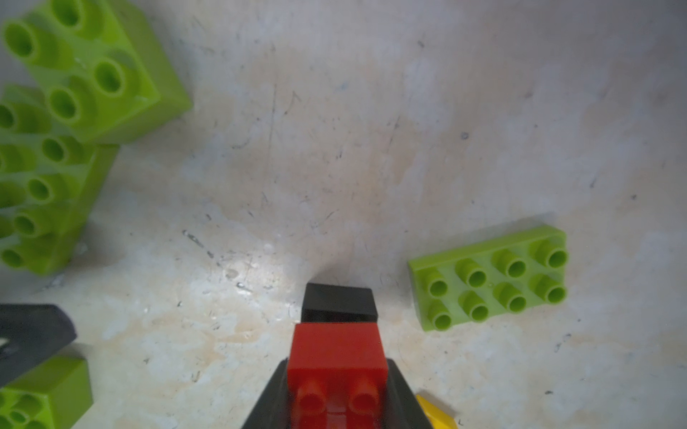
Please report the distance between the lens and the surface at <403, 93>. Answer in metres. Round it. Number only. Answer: 0.09
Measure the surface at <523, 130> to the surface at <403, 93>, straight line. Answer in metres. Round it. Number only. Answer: 0.05
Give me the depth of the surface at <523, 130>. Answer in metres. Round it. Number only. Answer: 0.10
